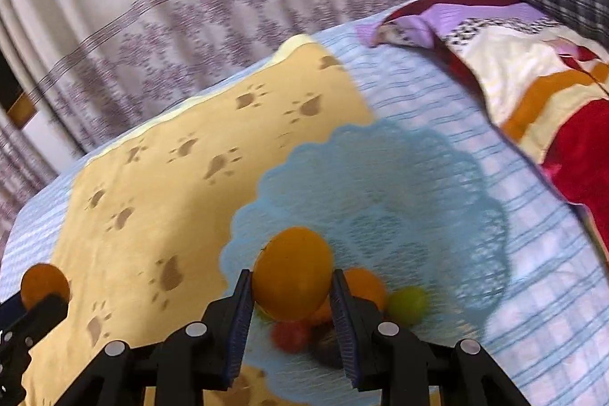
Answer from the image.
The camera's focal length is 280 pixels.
Measured side to side, is the smooth oval orange fruit at 293,268 larger than 5 cm?
no
In this picture, how far from the camera is the light blue lattice basket at 400,205? (Unit: cm)
22.1
Please report the distance between the lens and the smooth oval orange fruit at 293,268. (Unit: cm)
10.9
